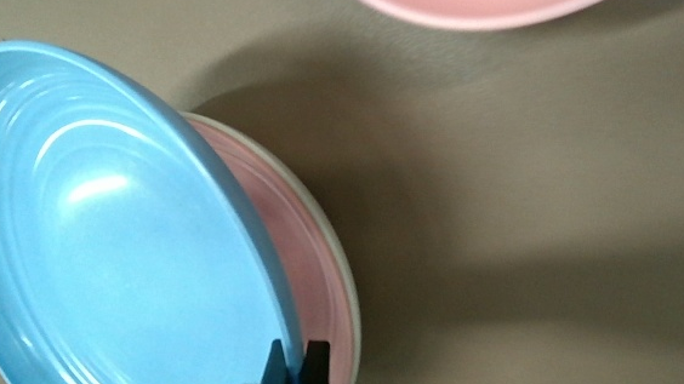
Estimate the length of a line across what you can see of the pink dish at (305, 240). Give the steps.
Real size: about 11.2 cm
Opposite edges: (235, 131), (358, 359)
Size in the image = sqrt((358 - 235)^2 + (359 - 131)^2) = 259 px
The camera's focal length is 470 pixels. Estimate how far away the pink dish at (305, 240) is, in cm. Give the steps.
Depth = focal length * real size / size in the image = 470 * 11.2 / 259 = 20.3 cm
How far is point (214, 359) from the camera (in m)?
0.202
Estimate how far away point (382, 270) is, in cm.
22.9
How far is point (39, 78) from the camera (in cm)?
18.5
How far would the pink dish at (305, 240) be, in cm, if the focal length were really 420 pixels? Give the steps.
Depth = focal length * real size / size in the image = 420 * 11.2 / 259 = 18.2 cm
